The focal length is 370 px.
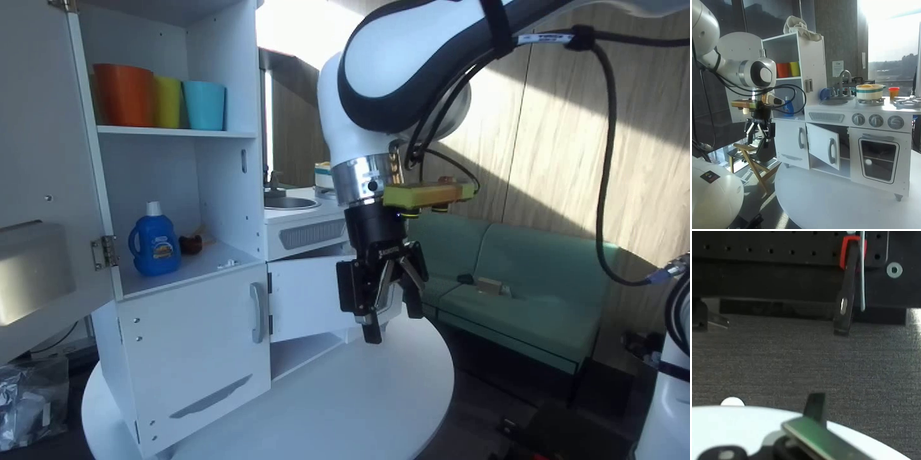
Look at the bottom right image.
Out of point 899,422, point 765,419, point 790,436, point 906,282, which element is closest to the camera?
point 790,436

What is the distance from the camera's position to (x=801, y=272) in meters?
0.46

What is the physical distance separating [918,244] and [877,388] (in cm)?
84.6

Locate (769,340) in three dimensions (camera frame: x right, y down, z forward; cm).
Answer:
(-12.3, -1.8, 129.3)

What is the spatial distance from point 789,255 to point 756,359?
0.87 metres

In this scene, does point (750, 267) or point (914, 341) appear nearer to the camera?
point (750, 267)

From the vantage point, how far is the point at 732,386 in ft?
4.28

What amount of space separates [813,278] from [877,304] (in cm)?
8.4

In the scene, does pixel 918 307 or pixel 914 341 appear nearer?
pixel 918 307

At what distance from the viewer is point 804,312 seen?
121.5 cm

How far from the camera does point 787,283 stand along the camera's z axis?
0.46m

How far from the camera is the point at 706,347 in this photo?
1.32 meters

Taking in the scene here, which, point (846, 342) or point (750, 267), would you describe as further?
point (846, 342)

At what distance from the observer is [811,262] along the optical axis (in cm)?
45.1

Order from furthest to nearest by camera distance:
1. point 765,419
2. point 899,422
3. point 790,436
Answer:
point 899,422, point 765,419, point 790,436

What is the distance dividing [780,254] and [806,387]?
85.2cm

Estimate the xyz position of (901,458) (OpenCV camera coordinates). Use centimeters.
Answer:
(13.3, 15.9, 50.3)

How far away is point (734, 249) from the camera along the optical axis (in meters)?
0.46

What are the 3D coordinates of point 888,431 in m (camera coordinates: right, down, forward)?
(0.280, 0.294, 1.227)

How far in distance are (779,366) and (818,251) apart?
861 millimetres

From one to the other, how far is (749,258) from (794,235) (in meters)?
0.06

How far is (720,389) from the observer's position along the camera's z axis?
1.31 m

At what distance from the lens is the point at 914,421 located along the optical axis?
1217 millimetres
